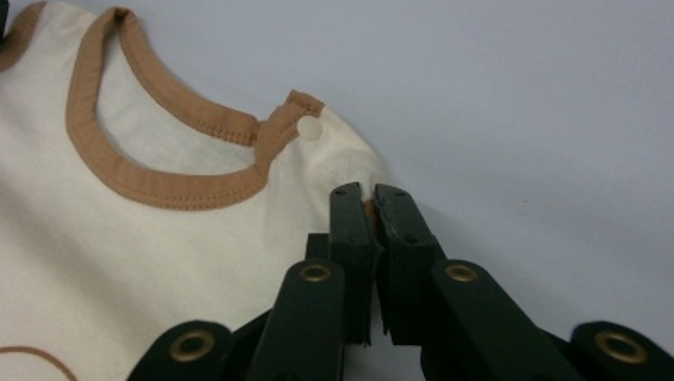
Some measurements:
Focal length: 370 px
Compute the depth of the point at x=591, y=142 in camera coordinates. Answer in cm. -> 12.4 cm
What's the depth to the point at x=14, y=101, in cm? -> 16.0 cm
is the point at x=356, y=262 closer than 3 cm to the camera
Return a boolean. -> False
Okay, the point at x=7, y=135 versus the point at x=344, y=140: which one's closer to the camera? -> The point at x=344, y=140
Tell me the distance between the point at x=591, y=142 and the point at x=465, y=257. Answer in cm. -> 6.1 cm
